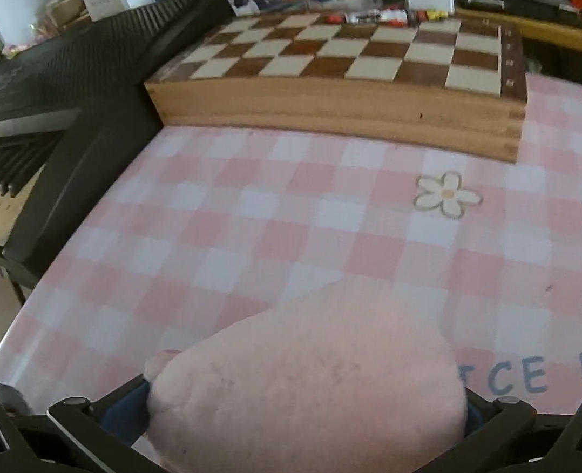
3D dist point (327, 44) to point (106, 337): 24.7 cm
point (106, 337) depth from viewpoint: 20.3 cm
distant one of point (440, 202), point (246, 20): point (246, 20)
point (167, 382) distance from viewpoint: 9.8 cm
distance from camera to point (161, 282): 22.1 cm
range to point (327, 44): 27.5 cm
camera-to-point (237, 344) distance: 9.3 cm
